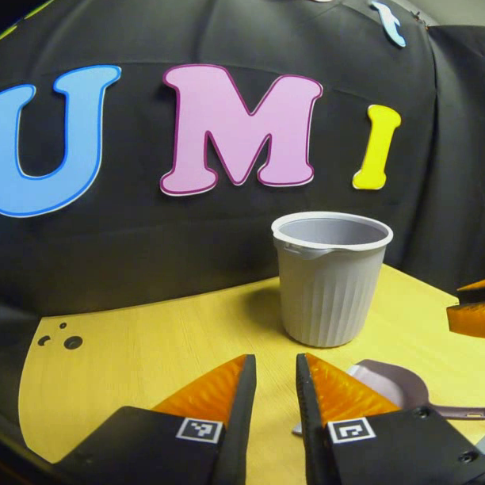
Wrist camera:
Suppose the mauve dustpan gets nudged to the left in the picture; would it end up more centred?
Yes.
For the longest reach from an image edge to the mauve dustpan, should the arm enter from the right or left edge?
Left.
